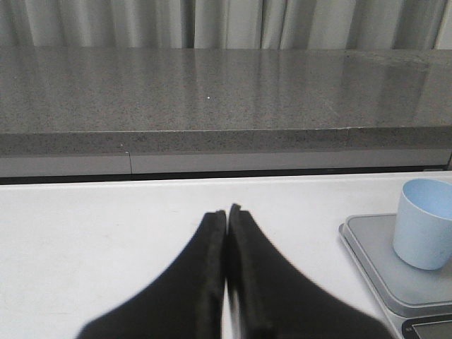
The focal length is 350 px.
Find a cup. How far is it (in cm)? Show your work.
Position in the image: (426, 222)
Opposite edges: (422, 178), (422, 269)
Apparent size = 269 - 178 = 91 px
Physical size: about 10.2 cm
Distance = focal length * physical size / apparent size = 350 * 10.2 / 91 = 39.2 cm
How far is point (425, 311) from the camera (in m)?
0.36
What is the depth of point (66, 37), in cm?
109.0
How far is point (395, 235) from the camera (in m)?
0.41
